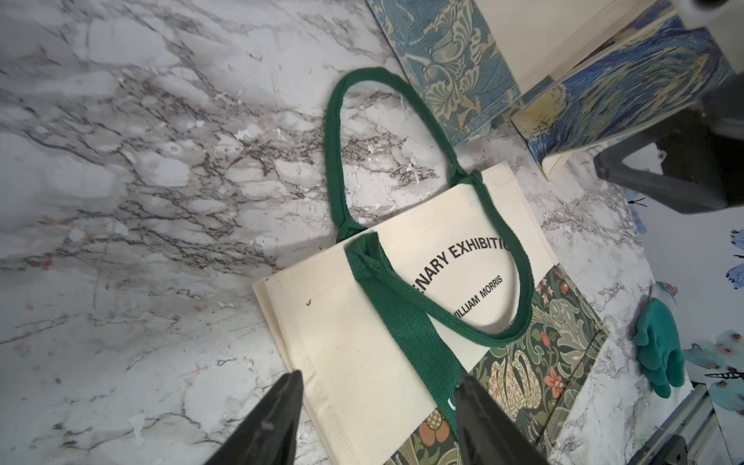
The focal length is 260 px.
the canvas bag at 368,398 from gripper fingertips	12.6 cm
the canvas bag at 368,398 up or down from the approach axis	down
